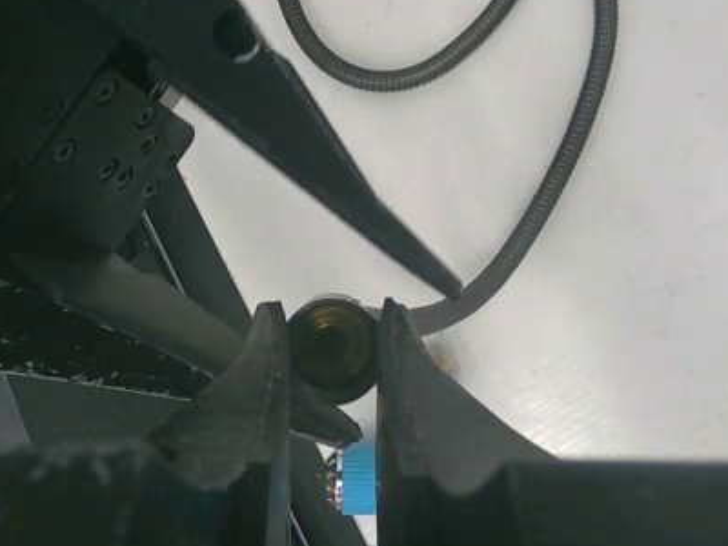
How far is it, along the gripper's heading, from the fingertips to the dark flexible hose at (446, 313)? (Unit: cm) 15.1 centimeters.
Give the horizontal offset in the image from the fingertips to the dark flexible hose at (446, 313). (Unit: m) Right: 0.061 meters.
